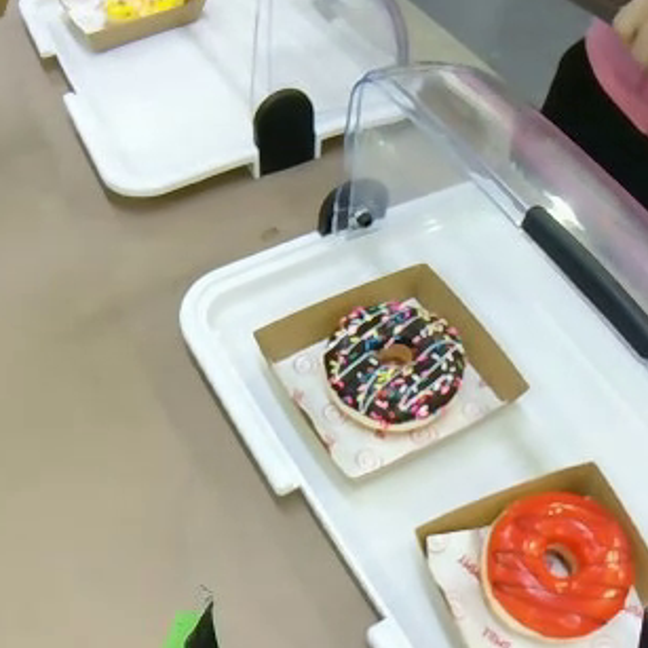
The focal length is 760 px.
Which direction, right or left, gets the red donut at (560, 598) over to the sprinkled donut at (395, 361)? Answer: left
To put the sprinkled donut at (395, 361) at the red donut at (560, 598), which way in the frame must it move? Answer with up or down. Answer: down
Is the width of the sprinkled donut at (395, 361) under 200 mm? Return a boolean. Answer: true
